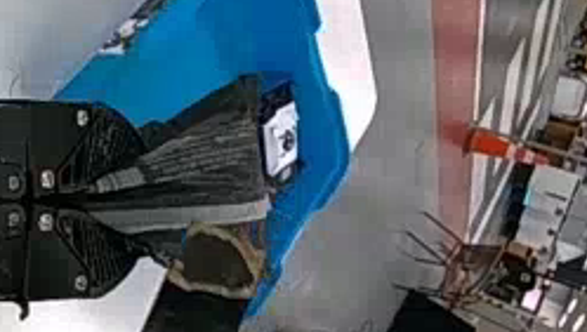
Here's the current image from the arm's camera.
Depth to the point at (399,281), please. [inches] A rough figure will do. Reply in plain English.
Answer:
Along the camera's viewing axis, the point at (399,281) is 179 inches out.
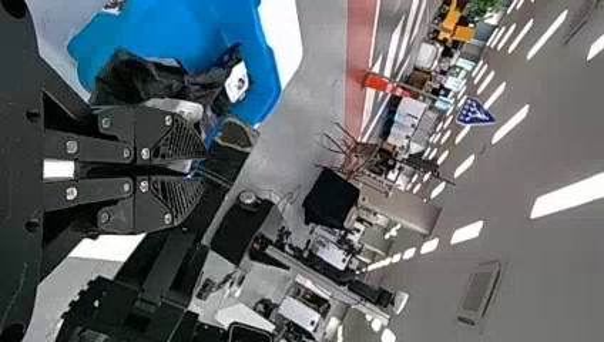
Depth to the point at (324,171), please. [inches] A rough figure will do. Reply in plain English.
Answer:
Along the camera's viewing axis, the point at (324,171) is 196 inches out.
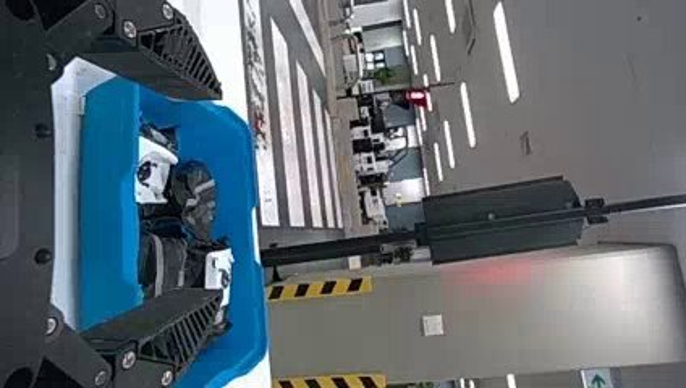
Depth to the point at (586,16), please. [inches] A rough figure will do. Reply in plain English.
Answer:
Along the camera's viewing axis, the point at (586,16) is 111 inches out.
